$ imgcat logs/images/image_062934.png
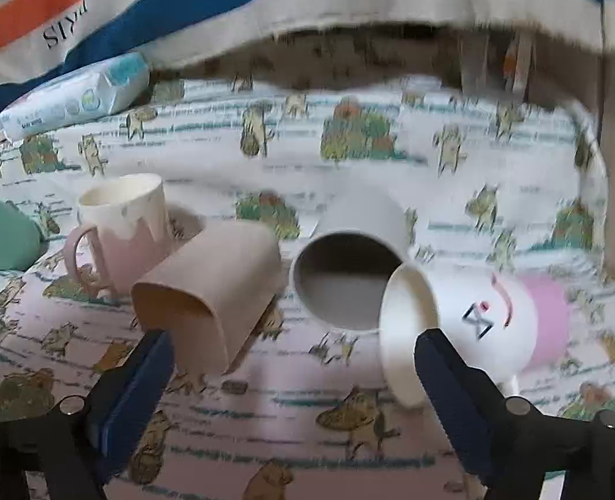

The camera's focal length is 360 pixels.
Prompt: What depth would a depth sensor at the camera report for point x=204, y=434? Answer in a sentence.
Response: From the viewpoint of this photo, point x=204, y=434 is 17.7 centimeters away.

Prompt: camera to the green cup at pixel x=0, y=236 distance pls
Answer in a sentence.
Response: The green cup at pixel x=0, y=236 has a depth from the camera of 31.5 centimeters.

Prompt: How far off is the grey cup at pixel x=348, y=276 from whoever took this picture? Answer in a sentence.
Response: In camera coordinates, the grey cup at pixel x=348, y=276 has a depth of 29.0 centimeters.

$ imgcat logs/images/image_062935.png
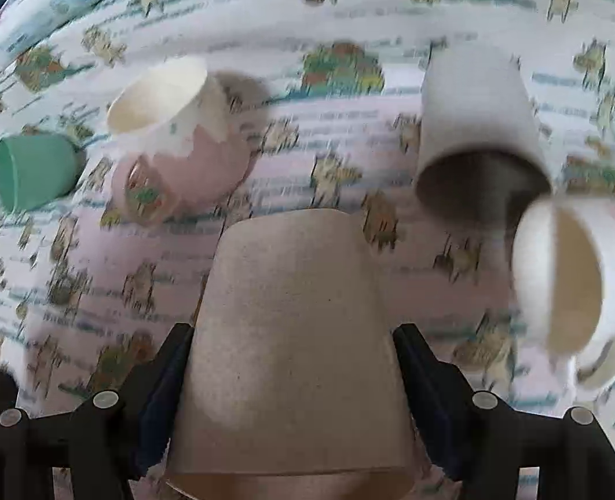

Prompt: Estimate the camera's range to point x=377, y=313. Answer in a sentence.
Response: The distance from the camera to point x=377, y=313 is 10.7 centimeters.

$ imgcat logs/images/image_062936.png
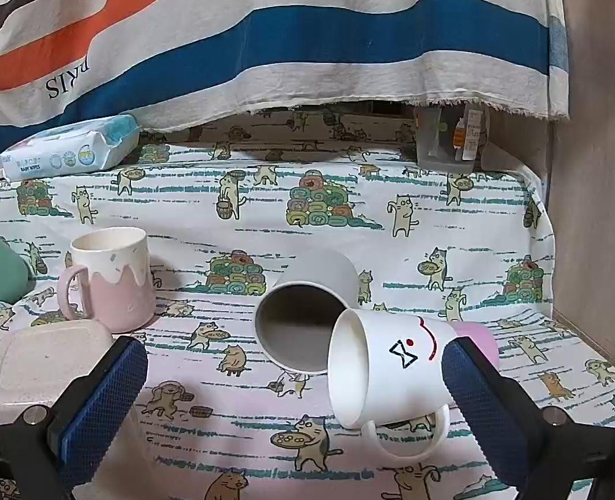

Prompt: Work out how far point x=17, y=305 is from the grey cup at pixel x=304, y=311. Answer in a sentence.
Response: The vector from point x=17, y=305 to the grey cup at pixel x=304, y=311 has a length of 35.1 centimeters.

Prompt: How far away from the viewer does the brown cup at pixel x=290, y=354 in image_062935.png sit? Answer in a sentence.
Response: From where the picture was taken, the brown cup at pixel x=290, y=354 in image_062935.png is about 8.9 centimeters away.

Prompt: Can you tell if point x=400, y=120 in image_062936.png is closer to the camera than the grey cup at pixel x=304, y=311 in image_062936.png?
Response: No.

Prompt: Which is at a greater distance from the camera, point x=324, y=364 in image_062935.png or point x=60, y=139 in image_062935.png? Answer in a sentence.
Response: Seen from the camera, of point x=324, y=364 in image_062935.png and point x=60, y=139 in image_062935.png the further one is point x=60, y=139 in image_062935.png.

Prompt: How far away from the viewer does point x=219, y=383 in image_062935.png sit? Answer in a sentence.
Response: Relative to the camera, point x=219, y=383 in image_062935.png sits at a depth of 8.6 centimeters.

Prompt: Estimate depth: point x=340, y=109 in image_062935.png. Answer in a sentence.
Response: The camera sees point x=340, y=109 in image_062935.png at a depth of 28.7 centimeters.

